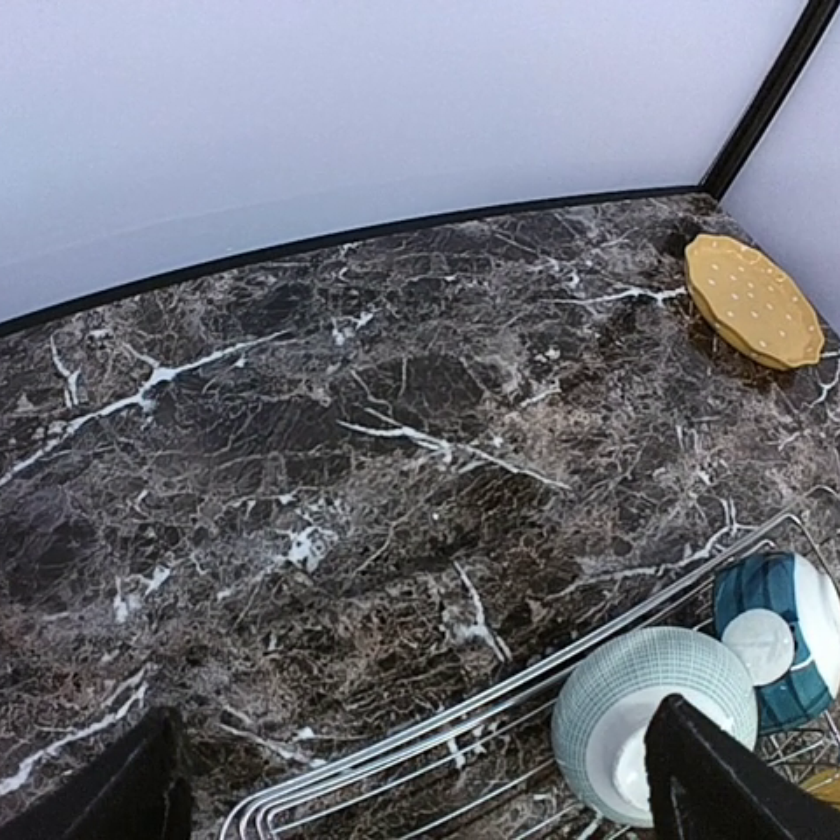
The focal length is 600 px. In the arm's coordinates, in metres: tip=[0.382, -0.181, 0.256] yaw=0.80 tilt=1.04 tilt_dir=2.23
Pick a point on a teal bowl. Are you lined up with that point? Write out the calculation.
Teal bowl: pixel (609, 699)
Spot straight below the gripper: (320, 773)
Gap right in the picture ≈ 0.125 m
Gap up in the picture ≈ 0.028 m
Picture right, in the arm's axes = (cos(yaw), sin(yaw)) = (cos(0.80), sin(0.80)) = (0.697, 0.717)
Picture up, in the arm's axes = (-sin(yaw), cos(yaw)) = (-0.717, 0.697)
Move = gap right × picture right + gap up × picture up = 0.125 × (0.697, 0.717) + 0.028 × (-0.717, 0.697) = (0.067, 0.109) m
New position = tip + move = (0.382, -0.181) + (0.067, 0.109) = (0.449, -0.072) m
Length of the move = √(0.067² + 0.109²) = 0.128 m
Lined up (within 0.02 m)? 0.128 ≥ 0.02, so no
